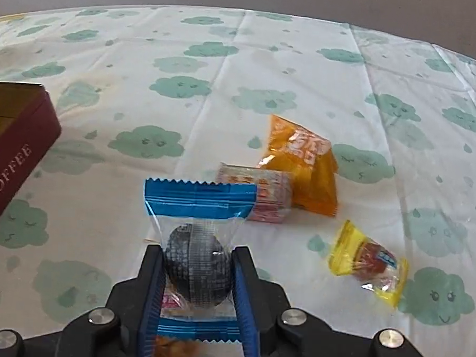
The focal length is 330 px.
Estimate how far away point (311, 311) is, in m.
0.171
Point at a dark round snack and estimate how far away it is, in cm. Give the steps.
Pixel: (197, 261)
Edge pixels: (172, 232), (223, 299)
Apparent span = sqrt((223 - 172)^2 + (299 - 232)^2) = 84 px
Real span: about 3.0 cm
Distance from the camera = focal length * real span / apparent span = 330 * 3.0 / 84 = 11.8 cm
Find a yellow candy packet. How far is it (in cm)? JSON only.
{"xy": [382, 273], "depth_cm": 16.4}
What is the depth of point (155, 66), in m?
0.383
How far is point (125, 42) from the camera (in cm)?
44.5
